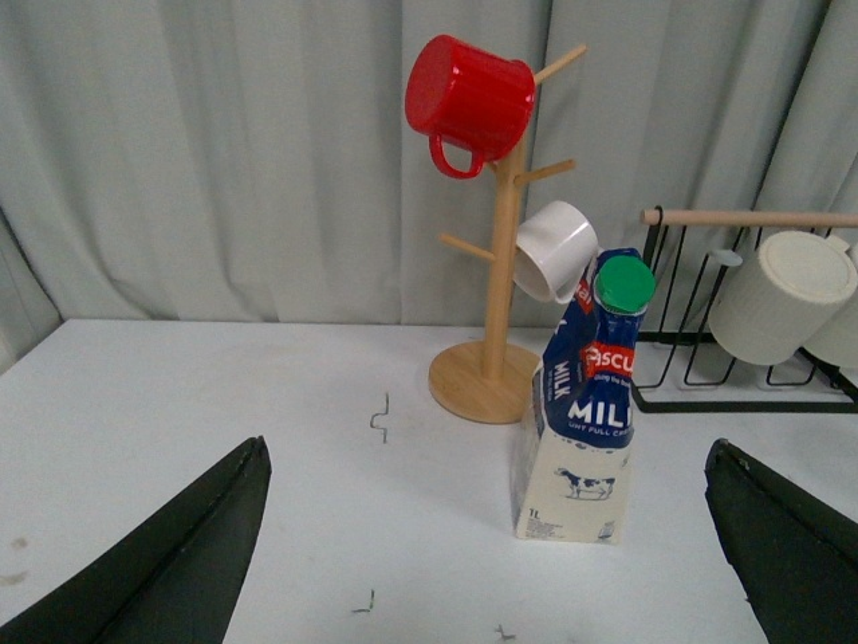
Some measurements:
> Is the cup at (x=558, y=244) at a distance of less than 50 cm from the tips of the gripper fingers?
Yes.
